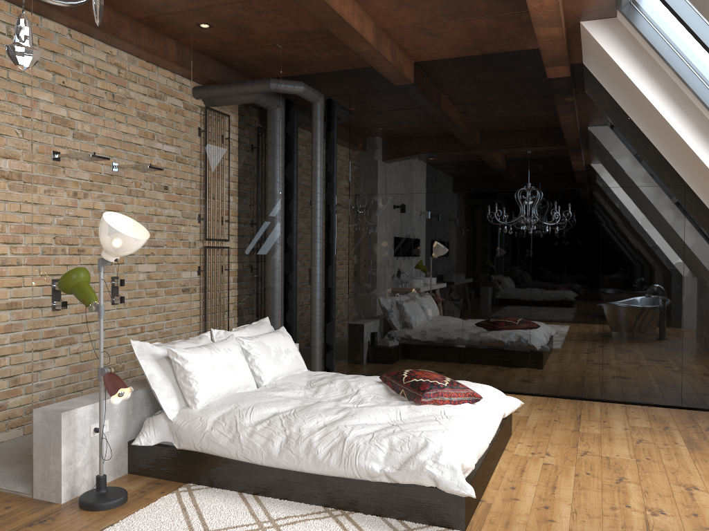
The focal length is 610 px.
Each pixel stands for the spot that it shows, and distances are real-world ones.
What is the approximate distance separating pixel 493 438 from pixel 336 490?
117cm

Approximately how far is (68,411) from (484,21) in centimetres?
436

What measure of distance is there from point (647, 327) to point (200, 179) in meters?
4.15

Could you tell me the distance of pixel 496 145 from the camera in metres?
6.08

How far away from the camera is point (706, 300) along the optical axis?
17.8 ft

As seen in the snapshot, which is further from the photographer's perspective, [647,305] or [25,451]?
[647,305]

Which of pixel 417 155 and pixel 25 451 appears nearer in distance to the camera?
pixel 25 451

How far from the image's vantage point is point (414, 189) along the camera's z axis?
21.0ft

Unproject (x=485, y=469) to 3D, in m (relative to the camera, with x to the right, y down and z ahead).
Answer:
(0.75, 1.18, 3.53)

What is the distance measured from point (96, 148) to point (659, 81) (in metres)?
3.99

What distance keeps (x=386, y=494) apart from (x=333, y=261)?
12.5 ft

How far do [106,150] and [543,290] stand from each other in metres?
4.09

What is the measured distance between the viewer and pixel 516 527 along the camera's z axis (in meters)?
3.07

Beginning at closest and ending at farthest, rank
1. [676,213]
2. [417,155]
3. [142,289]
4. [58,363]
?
[58,363]
[142,289]
[676,213]
[417,155]

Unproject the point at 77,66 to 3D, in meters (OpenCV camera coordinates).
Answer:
(-1.64, -1.18, 3.63)

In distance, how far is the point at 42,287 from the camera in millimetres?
3422

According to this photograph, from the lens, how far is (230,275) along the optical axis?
517 cm

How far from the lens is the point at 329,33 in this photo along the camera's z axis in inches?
219

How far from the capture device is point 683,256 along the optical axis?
549 centimetres

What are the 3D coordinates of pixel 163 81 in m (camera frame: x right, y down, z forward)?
(-1.35, -1.31, 4.35)

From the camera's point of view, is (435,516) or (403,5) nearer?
(435,516)

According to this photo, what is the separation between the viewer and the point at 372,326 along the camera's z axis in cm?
659

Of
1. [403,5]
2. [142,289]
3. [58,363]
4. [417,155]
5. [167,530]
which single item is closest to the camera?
[167,530]
